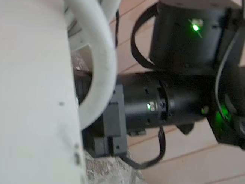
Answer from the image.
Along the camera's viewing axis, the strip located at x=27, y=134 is 61 mm out.
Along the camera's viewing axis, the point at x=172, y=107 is 272 mm out.
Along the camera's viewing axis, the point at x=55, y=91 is 69 mm out.
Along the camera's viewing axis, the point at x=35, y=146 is 61 mm out.
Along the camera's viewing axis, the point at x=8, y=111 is 61 mm out.
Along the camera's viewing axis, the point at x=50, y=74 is 70 mm out.
